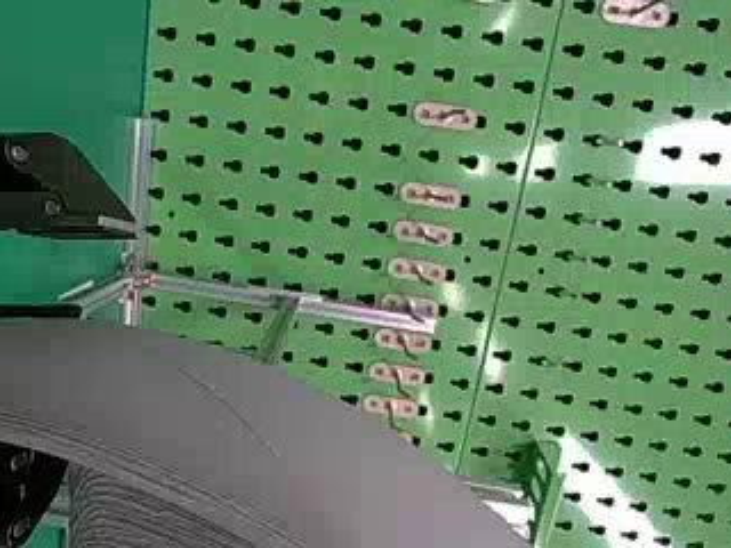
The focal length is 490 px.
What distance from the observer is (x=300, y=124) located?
2.054 feet

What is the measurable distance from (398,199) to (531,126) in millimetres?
189

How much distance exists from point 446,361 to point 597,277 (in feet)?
0.751

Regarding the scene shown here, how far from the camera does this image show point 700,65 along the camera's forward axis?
637 mm

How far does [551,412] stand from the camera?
0.706 meters

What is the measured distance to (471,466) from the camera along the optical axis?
2.352 ft

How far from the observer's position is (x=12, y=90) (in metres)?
0.378

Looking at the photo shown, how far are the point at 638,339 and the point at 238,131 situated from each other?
608 millimetres

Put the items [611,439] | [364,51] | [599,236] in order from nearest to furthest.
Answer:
[364,51] < [599,236] < [611,439]

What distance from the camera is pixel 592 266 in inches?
26.48

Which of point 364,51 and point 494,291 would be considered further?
point 494,291

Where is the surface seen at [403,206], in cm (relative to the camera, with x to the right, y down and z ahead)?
(4.8, -8.8, 64.9)

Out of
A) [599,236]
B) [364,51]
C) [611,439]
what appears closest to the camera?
[364,51]

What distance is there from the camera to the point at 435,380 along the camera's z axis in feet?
2.267

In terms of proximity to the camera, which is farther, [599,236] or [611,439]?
[611,439]

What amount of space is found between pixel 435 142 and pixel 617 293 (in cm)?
31.8

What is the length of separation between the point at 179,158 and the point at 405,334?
1.248 feet

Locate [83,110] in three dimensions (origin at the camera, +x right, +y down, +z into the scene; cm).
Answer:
(-29.0, -16.8, 48.6)

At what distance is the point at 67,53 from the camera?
44.4 centimetres

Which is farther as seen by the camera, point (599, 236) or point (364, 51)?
point (599, 236)

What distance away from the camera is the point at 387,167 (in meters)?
0.640

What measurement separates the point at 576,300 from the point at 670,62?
12.37 inches

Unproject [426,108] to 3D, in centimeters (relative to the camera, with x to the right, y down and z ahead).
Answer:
(7.5, -20.9, 62.9)
